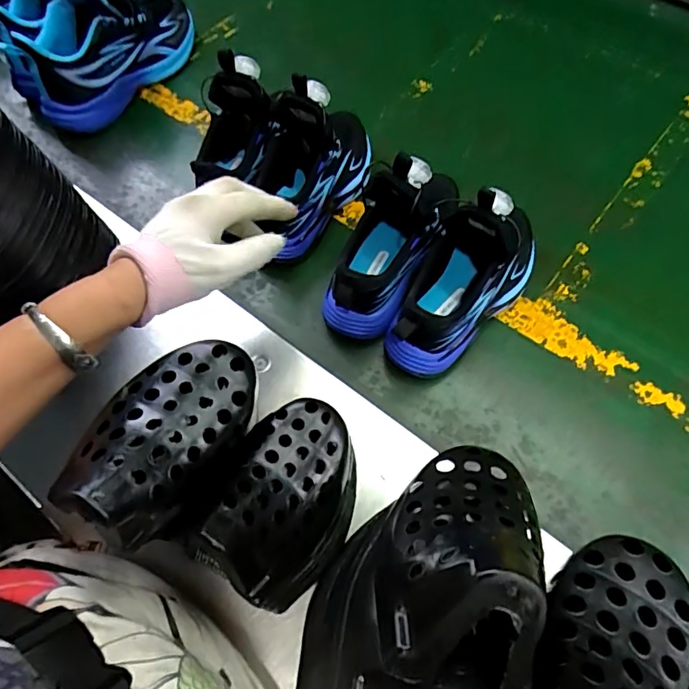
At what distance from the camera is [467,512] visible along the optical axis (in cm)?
25.6

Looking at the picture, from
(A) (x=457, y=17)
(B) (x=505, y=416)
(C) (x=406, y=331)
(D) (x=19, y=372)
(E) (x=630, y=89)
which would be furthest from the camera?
(A) (x=457, y=17)

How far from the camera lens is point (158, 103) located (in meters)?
0.679

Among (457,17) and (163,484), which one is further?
(457,17)

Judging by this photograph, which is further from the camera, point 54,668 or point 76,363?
point 76,363

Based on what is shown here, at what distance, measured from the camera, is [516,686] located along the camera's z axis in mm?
200

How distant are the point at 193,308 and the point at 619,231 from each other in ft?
1.525

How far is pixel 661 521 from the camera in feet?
1.373

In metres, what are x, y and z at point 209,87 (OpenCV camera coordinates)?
(-0.136, -0.259, 0.516)

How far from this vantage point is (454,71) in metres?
0.710

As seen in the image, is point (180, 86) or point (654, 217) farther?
point (180, 86)

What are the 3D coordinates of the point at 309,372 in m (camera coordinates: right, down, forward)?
(-0.032, 0.025, 0.466)

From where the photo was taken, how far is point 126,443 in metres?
0.272

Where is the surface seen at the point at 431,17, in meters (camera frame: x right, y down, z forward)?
(0.171, -0.646, 1.015)

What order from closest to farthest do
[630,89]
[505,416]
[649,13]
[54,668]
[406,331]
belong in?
1. [54,668]
2. [406,331]
3. [505,416]
4. [630,89]
5. [649,13]

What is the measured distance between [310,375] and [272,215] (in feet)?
0.483

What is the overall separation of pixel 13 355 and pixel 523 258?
0.430m

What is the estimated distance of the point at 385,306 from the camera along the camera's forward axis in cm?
47.6

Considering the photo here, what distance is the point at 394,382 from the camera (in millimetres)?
482

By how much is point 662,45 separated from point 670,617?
83.1cm

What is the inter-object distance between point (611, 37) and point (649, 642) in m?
0.863

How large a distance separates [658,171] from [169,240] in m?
0.566

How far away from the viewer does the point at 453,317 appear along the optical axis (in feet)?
1.424
